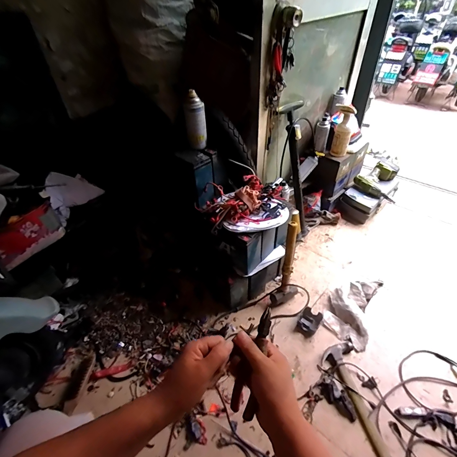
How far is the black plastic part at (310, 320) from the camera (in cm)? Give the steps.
Endpoints: (320, 312), (305, 337)
Physical size ≈ 10.6 cm
Apparent size = √((320 - 305)² + (337 - 312)²) = 29 px
Focal length ≈ 260 px
Depth = focal length · physical size / apparent size = 260 · 10.6 / 29 = 95.0 cm
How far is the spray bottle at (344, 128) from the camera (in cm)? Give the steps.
Endpoints: (347, 105), (338, 157)
Physical size ≈ 24.0 cm
Apparent size = √((347 - 338)² + (157 - 105)²) = 53 px
Depth = focal length · physical size / apparent size = 260 · 24.0 / 53 = 117.7 cm
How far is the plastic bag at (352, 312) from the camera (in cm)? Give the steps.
Endpoints: (375, 280), (356, 352)
Physical size ≈ 27.9 cm
Apparent size = √((375 - 356)² + (352 - 280)²) = 74 px
Depth = focal length · physical size / apparent size = 260 · 27.9 / 74 = 98.0 cm
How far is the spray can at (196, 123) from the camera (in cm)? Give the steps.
Endpoints: (191, 88), (198, 150)
Physical size ≈ 20.1 cm
Apparent size = √((198 - 191)² + (150 - 88)²) = 62 px
Depth = focal length · physical size / apparent size = 260 · 20.1 / 62 = 84.3 cm
